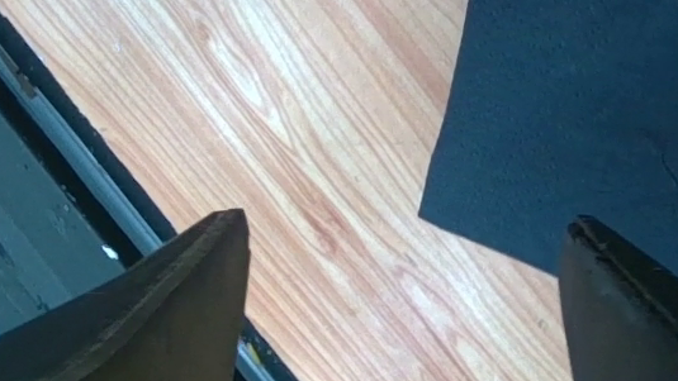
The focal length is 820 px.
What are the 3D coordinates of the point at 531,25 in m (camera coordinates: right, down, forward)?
(0.045, -0.038, 0.184)

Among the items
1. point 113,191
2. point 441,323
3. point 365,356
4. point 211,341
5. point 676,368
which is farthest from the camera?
point 113,191

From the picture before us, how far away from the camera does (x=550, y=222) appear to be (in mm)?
205

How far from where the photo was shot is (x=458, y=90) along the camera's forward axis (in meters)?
0.202

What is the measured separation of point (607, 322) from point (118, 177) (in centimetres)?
23.1

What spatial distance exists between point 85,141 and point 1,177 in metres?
0.056

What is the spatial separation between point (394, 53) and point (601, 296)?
0.110 metres

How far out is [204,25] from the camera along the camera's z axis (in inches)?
9.66

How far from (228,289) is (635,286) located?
6.9cm

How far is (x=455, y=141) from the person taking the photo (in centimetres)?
21.0

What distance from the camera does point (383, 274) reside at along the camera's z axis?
0.249 meters

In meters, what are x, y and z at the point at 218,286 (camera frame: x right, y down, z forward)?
(-0.019, 0.015, 0.135)

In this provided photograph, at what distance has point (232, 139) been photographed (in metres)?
0.261

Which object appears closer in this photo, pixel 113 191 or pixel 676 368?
pixel 676 368

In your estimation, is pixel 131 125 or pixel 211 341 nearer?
pixel 211 341

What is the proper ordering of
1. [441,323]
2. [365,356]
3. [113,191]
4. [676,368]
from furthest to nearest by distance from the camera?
[113,191] > [365,356] > [441,323] > [676,368]

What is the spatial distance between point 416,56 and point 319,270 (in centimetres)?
8.6

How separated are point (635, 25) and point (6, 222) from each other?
28.0 cm

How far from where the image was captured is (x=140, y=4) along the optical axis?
0.258 metres

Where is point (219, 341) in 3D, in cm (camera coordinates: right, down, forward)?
(-1.9, 2.4, 13.6)

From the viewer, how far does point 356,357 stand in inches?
10.76

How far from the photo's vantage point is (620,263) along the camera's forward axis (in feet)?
0.369

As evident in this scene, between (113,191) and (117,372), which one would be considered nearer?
(117,372)
